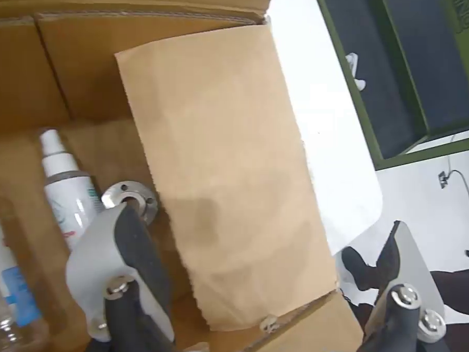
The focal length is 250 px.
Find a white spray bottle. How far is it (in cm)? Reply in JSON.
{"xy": [72, 196], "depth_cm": 22.5}
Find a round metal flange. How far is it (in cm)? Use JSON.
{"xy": [127, 190], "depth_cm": 26.4}
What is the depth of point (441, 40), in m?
0.942
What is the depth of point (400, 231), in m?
0.109
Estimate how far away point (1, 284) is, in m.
0.213
